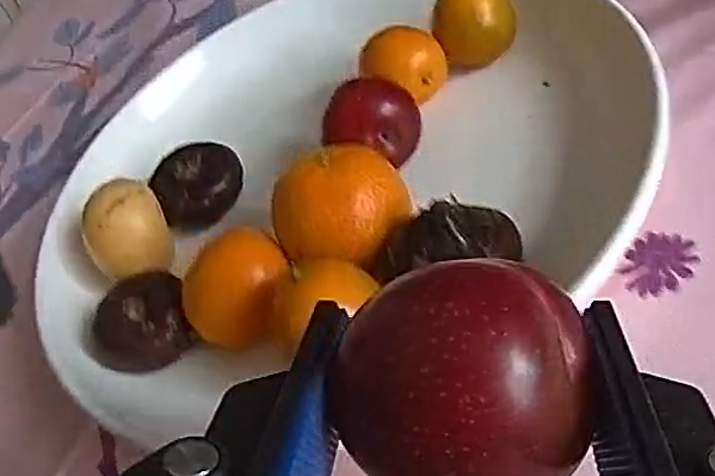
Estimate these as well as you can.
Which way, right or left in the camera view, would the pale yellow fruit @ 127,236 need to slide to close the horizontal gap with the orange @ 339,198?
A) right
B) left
A

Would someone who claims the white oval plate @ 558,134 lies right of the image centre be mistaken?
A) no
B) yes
A

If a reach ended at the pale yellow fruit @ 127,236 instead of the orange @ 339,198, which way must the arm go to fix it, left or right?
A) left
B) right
B

